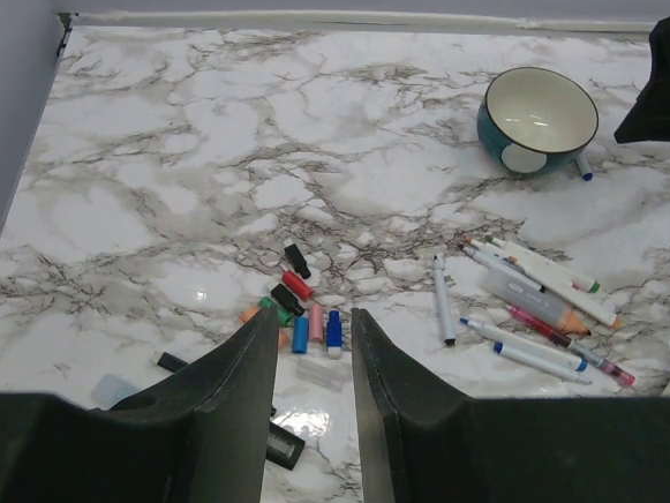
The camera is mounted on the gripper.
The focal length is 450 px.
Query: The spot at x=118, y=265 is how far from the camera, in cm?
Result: 42cm
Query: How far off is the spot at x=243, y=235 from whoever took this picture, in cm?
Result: 44cm
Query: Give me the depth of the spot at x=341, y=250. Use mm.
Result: 433mm
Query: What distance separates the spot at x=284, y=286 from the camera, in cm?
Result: 40cm
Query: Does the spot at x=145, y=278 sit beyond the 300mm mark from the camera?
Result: yes
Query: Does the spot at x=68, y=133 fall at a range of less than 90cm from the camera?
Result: yes
